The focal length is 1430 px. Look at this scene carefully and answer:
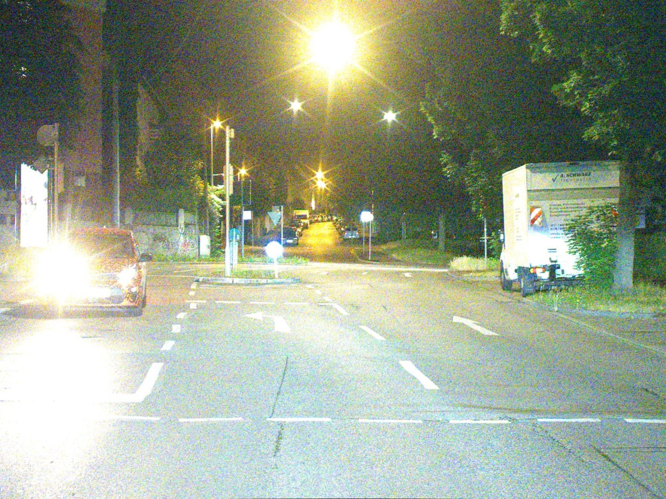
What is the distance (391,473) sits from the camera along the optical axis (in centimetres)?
910

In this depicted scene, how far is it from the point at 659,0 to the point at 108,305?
11794mm

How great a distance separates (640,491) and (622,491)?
111mm

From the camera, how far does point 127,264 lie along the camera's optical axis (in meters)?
24.5

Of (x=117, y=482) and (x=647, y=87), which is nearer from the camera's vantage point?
(x=117, y=482)

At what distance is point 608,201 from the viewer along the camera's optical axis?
103 feet

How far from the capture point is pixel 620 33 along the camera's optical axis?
26587 mm

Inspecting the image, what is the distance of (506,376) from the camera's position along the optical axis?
1549 cm

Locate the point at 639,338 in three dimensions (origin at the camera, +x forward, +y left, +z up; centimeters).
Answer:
(2090, -449, -129)

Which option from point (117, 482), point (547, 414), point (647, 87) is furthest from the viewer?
point (647, 87)

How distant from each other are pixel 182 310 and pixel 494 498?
18.2 m

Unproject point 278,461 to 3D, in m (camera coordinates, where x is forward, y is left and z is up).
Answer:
(9.57, 0.36, -1.41)

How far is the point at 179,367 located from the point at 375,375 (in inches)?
86.9

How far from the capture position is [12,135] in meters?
48.2

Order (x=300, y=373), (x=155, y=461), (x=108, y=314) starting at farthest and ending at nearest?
1. (x=108, y=314)
2. (x=300, y=373)
3. (x=155, y=461)

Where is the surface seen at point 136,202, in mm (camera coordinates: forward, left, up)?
(70593, 9731, 2293)

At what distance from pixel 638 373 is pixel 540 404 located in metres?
3.49

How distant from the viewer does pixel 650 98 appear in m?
27.2

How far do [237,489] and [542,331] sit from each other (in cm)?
1447

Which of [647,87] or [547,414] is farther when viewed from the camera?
[647,87]

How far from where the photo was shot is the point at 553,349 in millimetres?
18753

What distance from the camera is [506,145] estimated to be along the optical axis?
4660 centimetres

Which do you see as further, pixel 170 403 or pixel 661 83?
pixel 661 83
